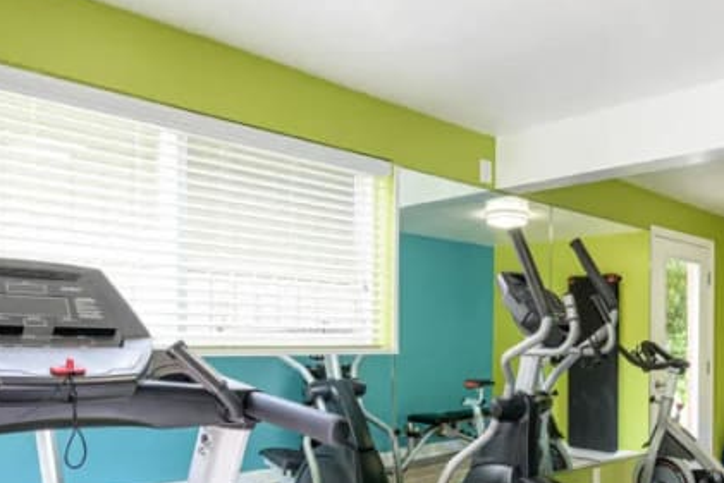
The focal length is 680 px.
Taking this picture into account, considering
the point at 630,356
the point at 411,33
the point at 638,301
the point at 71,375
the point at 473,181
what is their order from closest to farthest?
the point at 71,375 < the point at 411,33 < the point at 630,356 < the point at 473,181 < the point at 638,301

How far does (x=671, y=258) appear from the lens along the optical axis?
4.89 metres

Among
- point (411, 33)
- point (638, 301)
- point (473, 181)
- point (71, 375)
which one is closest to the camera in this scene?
point (71, 375)

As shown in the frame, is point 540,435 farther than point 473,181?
No

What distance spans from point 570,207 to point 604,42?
1.69 meters

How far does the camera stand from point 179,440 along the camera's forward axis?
2725mm

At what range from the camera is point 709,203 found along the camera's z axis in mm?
5024

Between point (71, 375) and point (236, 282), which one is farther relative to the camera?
point (236, 282)

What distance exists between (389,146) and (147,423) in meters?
1.90

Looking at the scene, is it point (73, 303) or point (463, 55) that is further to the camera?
point (463, 55)

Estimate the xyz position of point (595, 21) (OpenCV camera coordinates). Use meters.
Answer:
(0.84, -0.78, 2.42)

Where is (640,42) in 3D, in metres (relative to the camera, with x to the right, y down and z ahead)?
(1.06, -0.76, 2.53)

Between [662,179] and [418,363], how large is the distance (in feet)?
7.44

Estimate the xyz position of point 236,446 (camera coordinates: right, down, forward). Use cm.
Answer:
(-35, 63, 218)

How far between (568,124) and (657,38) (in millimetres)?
1004

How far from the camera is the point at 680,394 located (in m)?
4.74

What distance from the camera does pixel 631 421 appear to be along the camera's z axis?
4357 mm

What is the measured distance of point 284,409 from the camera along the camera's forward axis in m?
1.87

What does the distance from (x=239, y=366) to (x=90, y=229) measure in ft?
2.35

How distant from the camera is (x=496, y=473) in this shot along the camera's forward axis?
2.66 meters

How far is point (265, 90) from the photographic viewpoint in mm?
3117

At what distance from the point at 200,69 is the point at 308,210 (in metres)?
0.67

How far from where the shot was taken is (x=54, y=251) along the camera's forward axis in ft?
8.71
